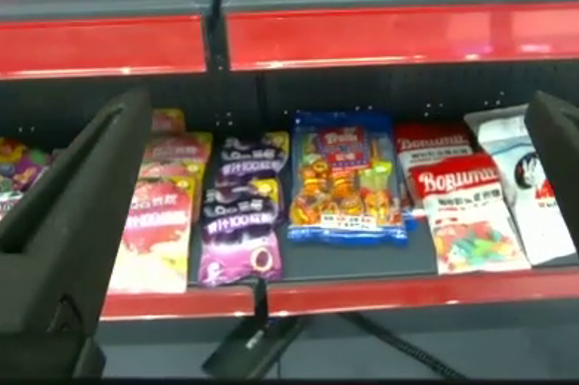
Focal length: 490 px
[request] To get the packs to the red lip, which way does it have to go in the frame: down or up?
[reply] up
[request] Judging by depth from the camera, is the packs closer or farther than the red lip?
[reply] farther
[request] Is the measured width of the packs below 20 centimeters? True or false?
[reply] True
[request] To place the red lip at the horizontal centre of the image, should we move it left or right?
[reply] left
